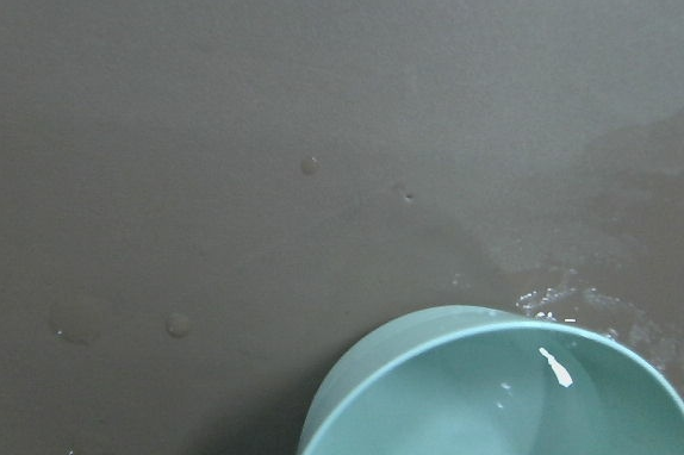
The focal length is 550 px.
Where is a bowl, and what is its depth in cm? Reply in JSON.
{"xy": [460, 390], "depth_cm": 18.2}
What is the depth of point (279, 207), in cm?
17.3
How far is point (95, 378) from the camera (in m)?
0.17
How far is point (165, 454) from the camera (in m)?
0.18
